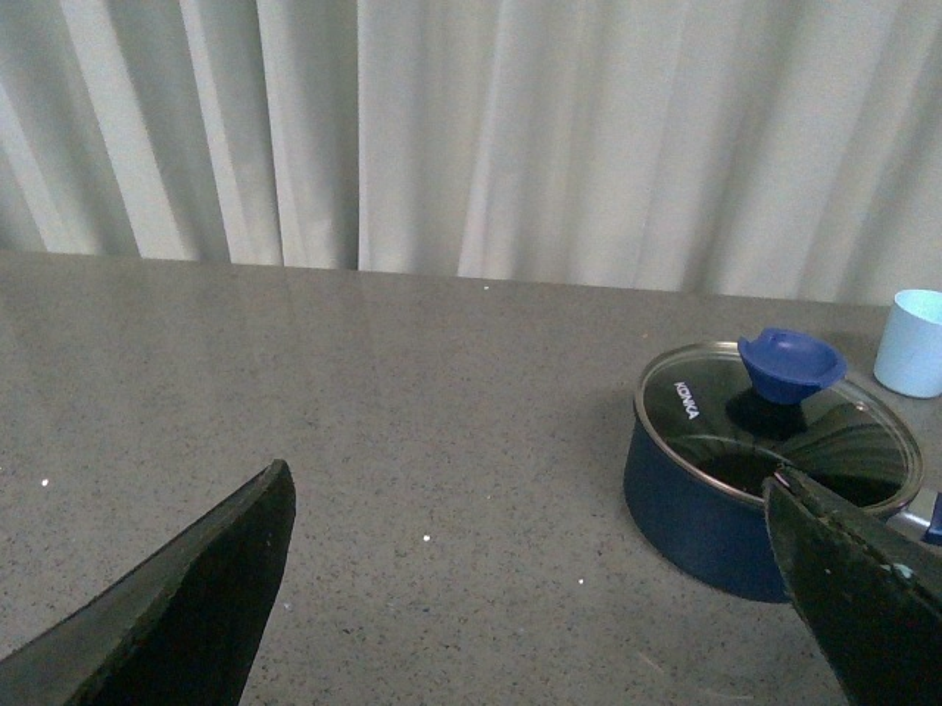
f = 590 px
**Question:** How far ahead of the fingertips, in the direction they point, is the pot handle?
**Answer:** About 0.163 m, forward only.

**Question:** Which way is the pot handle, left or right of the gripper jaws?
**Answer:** That's right.

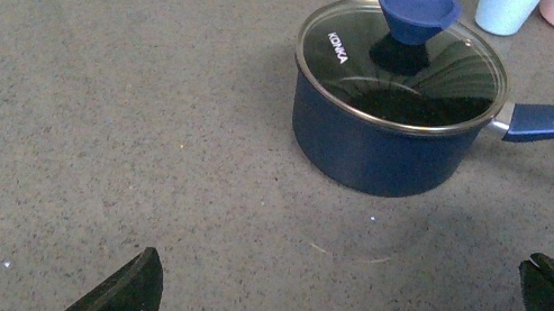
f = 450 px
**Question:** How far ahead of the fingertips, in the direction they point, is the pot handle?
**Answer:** About 0.231 m, forward only.

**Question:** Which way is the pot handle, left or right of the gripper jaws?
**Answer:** That's right.

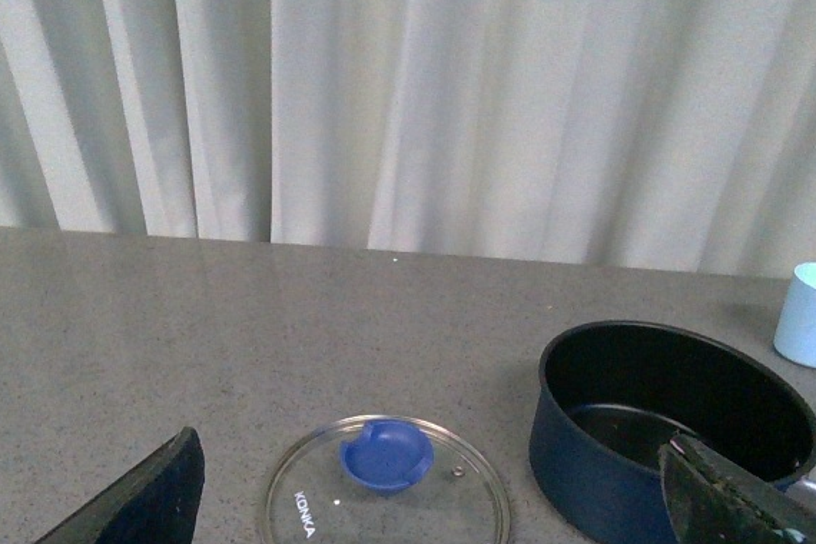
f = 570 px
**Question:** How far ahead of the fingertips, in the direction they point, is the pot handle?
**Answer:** About 0.161 m, forward only.

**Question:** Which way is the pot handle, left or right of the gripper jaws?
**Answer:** That's right.

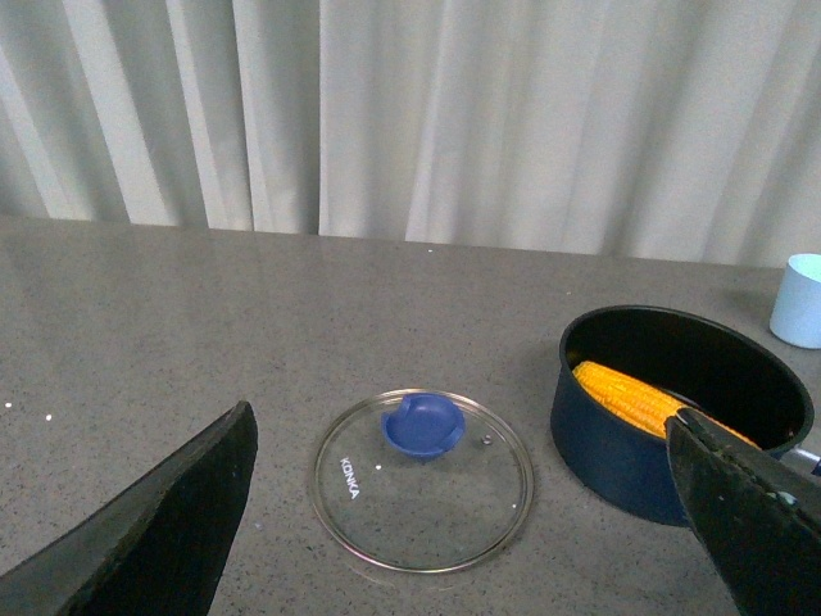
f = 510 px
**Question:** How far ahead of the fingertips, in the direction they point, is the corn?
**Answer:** About 0.214 m, forward only.

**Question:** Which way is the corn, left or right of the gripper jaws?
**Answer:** That's right.

